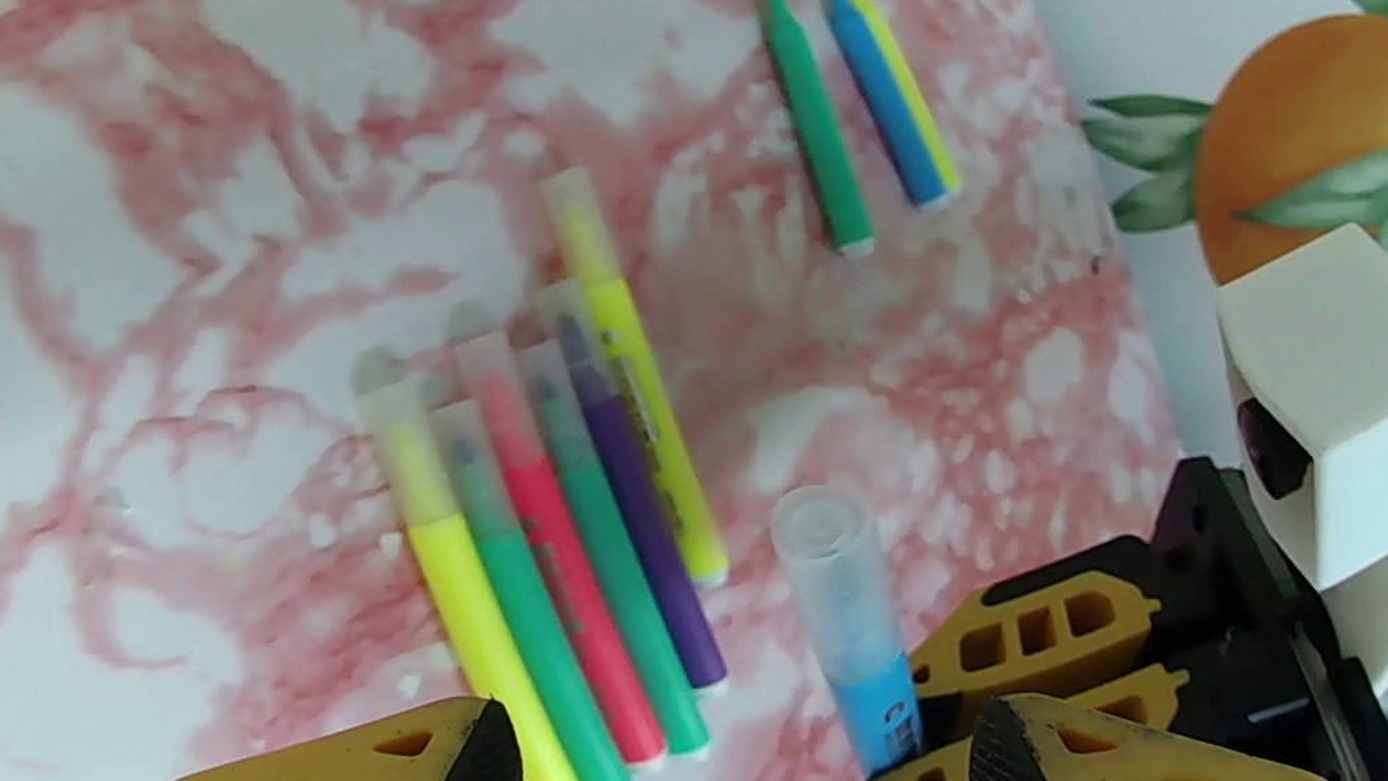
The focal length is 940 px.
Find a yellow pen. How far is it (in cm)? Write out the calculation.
Pixel: (572, 199)
Opposite edges: (561, 174), (711, 584)
Size in pixels = sqrt((711 - 561)**2 + (584 - 174)**2) = 437 px
Physical size ~ 13.0 cm
Depth = focal length * physical size / size in pixels = 940 * 13.0 / 437 = 28.0 cm
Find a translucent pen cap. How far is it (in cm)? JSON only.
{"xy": [858, 639], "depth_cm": 13.9}
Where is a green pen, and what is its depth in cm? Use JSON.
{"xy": [810, 105], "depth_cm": 37.0}
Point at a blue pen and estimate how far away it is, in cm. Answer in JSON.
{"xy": [858, 47], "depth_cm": 40.9}
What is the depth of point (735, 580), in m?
0.296
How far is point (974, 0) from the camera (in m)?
0.544
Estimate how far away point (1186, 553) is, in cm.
18.5
